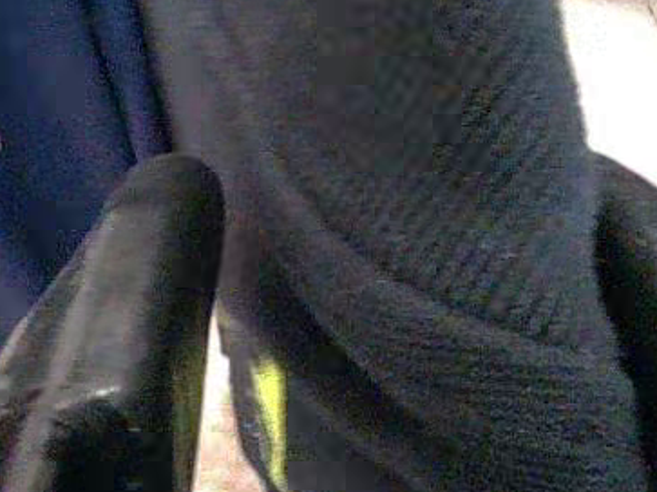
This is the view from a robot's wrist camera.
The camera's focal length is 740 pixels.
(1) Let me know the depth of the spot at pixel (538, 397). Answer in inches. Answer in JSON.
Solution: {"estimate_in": 2.5}
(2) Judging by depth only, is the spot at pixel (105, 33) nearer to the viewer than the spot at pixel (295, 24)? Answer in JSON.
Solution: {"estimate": false}
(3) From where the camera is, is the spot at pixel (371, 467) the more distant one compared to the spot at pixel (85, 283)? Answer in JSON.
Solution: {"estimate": true}
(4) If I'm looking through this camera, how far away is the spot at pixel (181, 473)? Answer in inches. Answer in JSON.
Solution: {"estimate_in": 2.6}
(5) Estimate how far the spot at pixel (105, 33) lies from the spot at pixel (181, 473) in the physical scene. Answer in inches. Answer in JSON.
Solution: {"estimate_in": 7.1}
